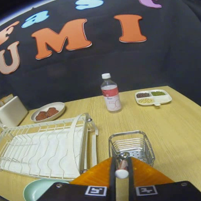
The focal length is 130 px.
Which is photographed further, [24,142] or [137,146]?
[24,142]

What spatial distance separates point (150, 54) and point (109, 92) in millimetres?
394

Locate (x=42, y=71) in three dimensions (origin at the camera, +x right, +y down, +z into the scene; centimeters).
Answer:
(-35.1, -20.4, 68.8)

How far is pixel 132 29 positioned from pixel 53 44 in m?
0.441

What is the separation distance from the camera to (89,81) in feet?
2.292

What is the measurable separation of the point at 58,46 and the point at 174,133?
0.716 metres

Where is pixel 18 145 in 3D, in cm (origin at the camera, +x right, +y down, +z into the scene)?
(-33.3, 18.5, 38.7)

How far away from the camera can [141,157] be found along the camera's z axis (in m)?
0.244

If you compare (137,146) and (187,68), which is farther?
(187,68)

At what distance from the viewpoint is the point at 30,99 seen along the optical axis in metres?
0.758

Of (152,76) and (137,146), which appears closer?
(137,146)

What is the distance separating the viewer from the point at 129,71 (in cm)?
65.6

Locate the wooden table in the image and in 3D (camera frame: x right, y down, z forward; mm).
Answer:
[199,145], at (244, 123, 223)

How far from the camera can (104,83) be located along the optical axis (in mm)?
429

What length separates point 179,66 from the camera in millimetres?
609

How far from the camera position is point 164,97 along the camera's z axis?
0.475 metres

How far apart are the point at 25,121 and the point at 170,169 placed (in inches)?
26.78

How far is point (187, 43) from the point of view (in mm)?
552
